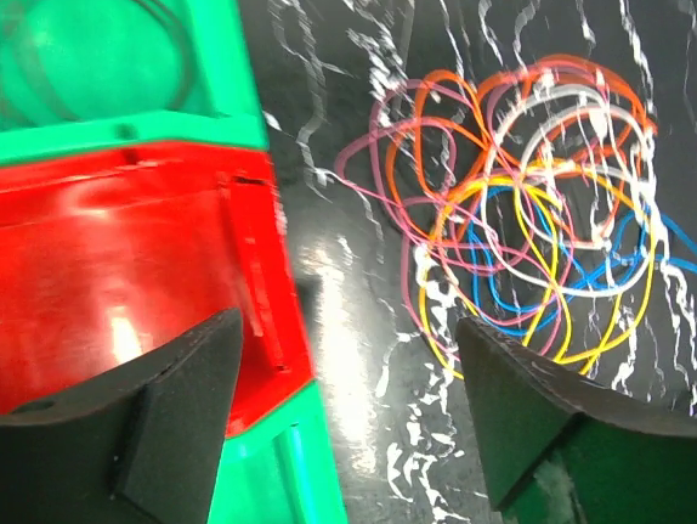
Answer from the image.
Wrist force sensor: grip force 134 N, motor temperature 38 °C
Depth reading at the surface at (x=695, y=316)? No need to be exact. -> 34 cm
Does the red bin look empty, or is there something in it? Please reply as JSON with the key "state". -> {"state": "empty"}
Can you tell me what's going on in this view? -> The gripper's two dark jaws are over a dark, marble-patterned surface. On the right is a tangled heap of thin, stringy loops in orange, pink, yellow, white and blue. On the left are a red bin and green bin-like parts next to it.
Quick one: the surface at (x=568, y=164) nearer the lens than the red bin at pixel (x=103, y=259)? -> No
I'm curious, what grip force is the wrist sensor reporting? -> The wrist sensor reports a grip force of 134 N.
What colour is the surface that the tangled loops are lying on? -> Black with white veins
